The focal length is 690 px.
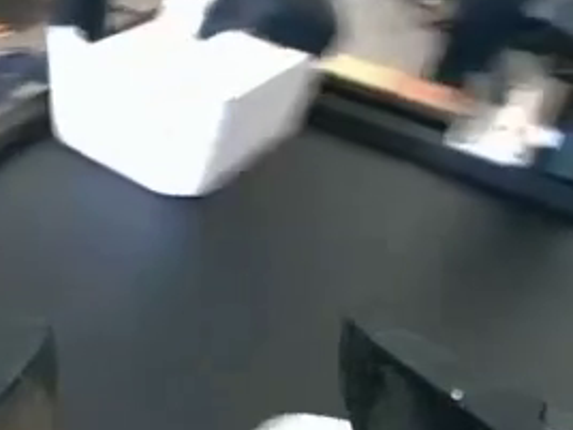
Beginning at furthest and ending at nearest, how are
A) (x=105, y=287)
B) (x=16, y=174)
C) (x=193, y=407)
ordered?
(x=16, y=174), (x=105, y=287), (x=193, y=407)

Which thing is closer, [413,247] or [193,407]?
[193,407]

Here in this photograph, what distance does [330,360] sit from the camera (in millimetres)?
380

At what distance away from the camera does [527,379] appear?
1.350ft

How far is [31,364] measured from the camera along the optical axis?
0.266ft

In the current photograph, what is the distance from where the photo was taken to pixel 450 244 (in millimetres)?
506

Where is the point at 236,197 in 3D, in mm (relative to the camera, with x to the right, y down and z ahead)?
(-37, -12, 488)

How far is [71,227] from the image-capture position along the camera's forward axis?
0.415 meters

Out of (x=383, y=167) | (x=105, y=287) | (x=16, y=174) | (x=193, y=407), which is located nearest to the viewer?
(x=193, y=407)

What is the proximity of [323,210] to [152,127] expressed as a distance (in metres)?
0.134

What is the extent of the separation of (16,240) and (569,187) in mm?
418

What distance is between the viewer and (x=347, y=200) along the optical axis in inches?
20.52

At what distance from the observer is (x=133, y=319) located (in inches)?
14.32

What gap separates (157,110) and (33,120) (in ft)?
0.365

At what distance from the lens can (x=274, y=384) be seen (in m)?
0.355

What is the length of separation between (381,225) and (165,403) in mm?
230

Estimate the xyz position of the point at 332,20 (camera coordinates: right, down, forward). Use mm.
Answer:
(22, -103, 382)

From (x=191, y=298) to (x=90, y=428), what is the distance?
0.107 m

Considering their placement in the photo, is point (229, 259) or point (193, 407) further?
point (229, 259)

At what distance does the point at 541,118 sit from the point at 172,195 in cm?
31.4

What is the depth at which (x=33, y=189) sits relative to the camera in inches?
17.14

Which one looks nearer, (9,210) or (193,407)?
(193,407)

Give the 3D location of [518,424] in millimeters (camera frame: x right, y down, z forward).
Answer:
(22, 21, 75)
